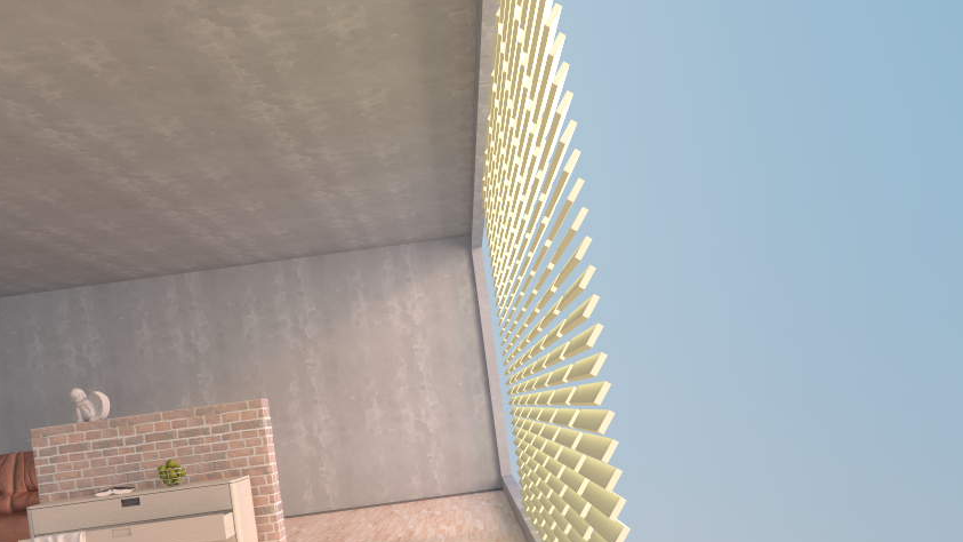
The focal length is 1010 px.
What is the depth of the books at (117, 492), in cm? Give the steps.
Endpoints: (95, 493), (134, 489)
Actual size ~ 22.9 cm
Size in pixels = sqrt((134 - 95)**2 + (493 - 489)**2) = 39 px
Distance from the camera = focal length * actual size / size in pixels = 1010 * 22.9 / 39 = 593.1 cm
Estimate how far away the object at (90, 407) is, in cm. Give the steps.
Endpoints: (71, 398), (108, 398)
Actual size ~ 23.0 cm
Size in pixels = 108 - 71 = 37 px
Distance from the camera = focal length * actual size / size in pixels = 1010 * 23.0 / 37 = 627.8 cm
